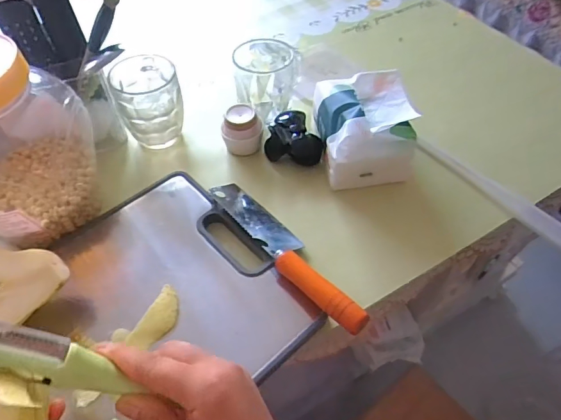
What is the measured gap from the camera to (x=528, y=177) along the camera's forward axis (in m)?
0.500

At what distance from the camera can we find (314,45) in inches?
26.94

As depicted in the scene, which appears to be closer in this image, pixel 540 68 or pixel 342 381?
pixel 540 68

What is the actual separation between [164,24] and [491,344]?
94.5 cm

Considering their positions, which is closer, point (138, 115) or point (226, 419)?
point (226, 419)

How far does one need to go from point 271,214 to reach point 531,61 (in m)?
0.462

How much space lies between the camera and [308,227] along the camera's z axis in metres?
0.460

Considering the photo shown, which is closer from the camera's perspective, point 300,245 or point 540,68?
point 300,245

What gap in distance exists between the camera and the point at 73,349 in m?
0.275

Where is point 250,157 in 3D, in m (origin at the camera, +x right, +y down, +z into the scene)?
(-0.037, -0.064, 0.527)

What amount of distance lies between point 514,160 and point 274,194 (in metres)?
0.293

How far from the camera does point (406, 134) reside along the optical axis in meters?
0.473

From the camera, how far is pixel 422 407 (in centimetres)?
59.8

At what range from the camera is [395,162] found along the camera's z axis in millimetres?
481

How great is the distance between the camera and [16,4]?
0.491 m

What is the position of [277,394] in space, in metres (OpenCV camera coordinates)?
(-0.005, 0.311, 0.722)

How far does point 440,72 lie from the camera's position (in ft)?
2.076

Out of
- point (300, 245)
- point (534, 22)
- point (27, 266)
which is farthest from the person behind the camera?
point (534, 22)

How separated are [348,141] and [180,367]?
11.03 inches

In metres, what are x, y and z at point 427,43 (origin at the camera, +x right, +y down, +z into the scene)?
(0.231, -0.261, 0.674)

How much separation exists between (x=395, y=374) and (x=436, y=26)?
1.878 feet

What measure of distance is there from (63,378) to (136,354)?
0.147ft

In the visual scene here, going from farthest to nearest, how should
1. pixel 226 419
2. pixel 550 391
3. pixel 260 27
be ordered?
pixel 550 391, pixel 260 27, pixel 226 419
